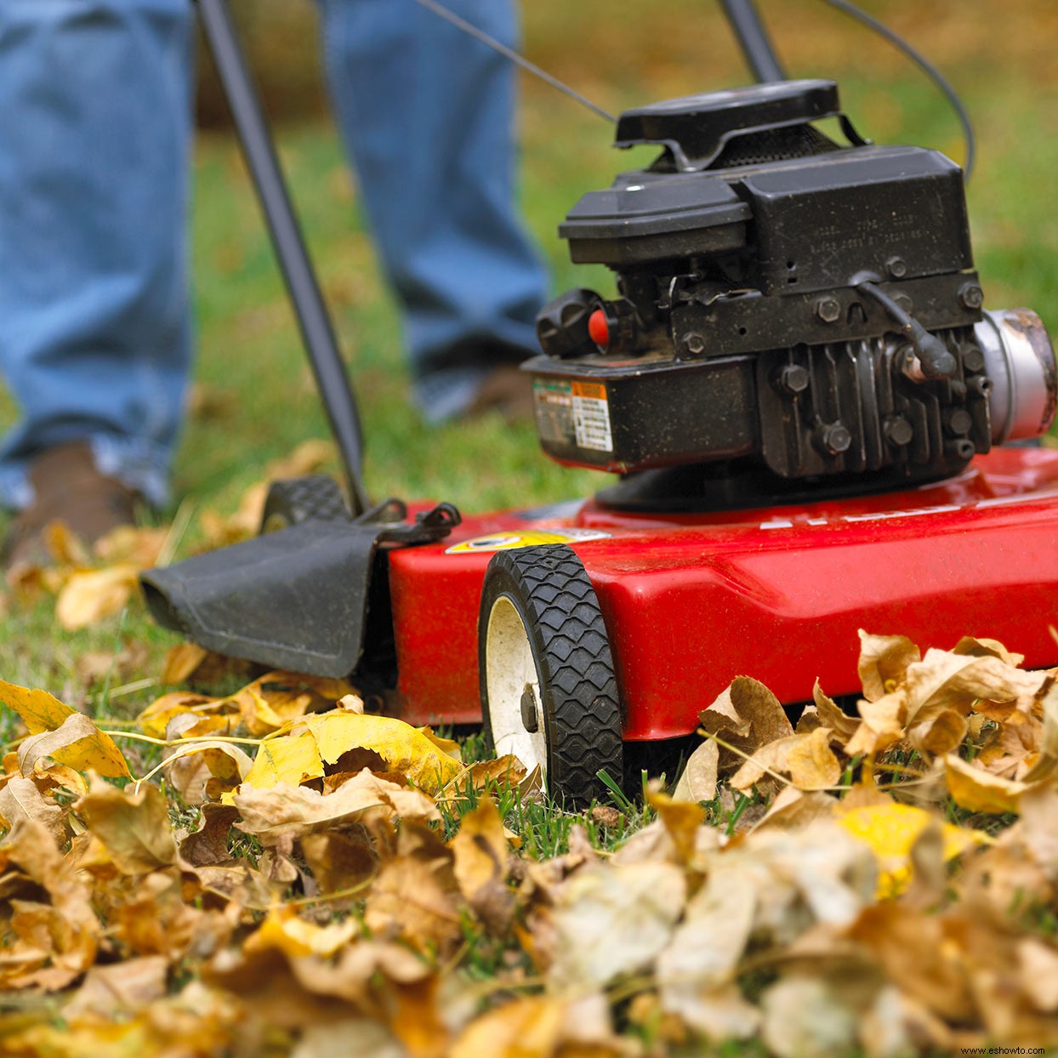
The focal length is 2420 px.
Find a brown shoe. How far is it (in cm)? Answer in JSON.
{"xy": [505, 395], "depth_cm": 286.2}
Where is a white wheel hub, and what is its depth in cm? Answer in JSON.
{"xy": [512, 685], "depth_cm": 167.7}
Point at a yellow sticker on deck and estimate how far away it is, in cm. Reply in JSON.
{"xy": [527, 538], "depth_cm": 178.1}
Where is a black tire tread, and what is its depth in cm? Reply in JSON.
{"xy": [571, 668], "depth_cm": 155.5}
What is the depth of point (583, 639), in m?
1.564
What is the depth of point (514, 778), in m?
1.616
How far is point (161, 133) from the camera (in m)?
2.493
